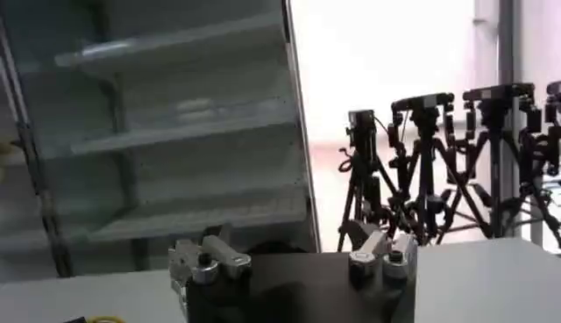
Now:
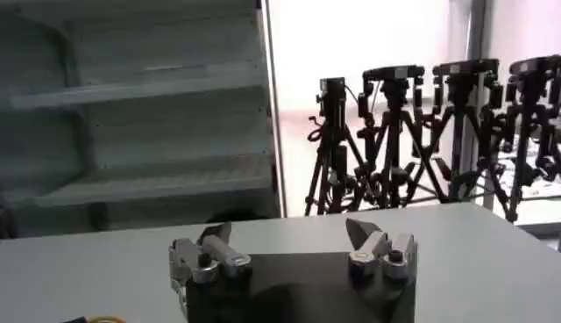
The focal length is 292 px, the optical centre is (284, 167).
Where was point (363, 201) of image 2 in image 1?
[398, 230]
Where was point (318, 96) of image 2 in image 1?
[348, 128]
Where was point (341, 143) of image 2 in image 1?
[373, 173]
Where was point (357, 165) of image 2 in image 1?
[390, 195]
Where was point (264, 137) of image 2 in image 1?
[296, 169]
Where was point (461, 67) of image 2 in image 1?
[493, 91]
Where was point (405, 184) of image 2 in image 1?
[442, 212]
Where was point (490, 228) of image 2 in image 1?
[542, 265]
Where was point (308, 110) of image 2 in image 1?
[338, 140]
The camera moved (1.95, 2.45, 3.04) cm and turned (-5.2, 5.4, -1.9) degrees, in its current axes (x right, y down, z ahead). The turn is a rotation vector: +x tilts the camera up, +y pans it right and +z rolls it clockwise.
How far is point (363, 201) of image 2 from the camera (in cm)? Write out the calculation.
In image 1: (398, 230)
Lens distortion: small
With the camera's turn undone = (398, 230) rotated by (5.2, -5.4, 1.9) degrees = (364, 204)
Shift in y = 204 - 201 = 3 px, too small to triangulate
Estimated depth: about 127.6 cm
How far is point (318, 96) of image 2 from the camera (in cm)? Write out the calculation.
In image 1: (348, 128)
Lens distortion: small
With the camera's turn undone = (348, 128) rotated by (5.2, -5.4, 1.9) degrees = (322, 103)
Shift in y = 103 - 96 = 7 px, too small to triangulate
Estimated depth: about 115.9 cm
